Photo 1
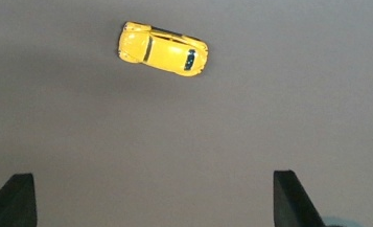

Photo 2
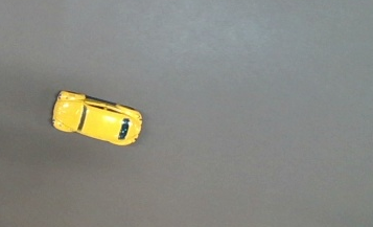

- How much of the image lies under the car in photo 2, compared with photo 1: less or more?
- less
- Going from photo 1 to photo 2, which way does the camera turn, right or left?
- right
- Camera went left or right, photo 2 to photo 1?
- left
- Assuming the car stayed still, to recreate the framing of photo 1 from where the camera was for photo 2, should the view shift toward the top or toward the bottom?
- toward the bottom
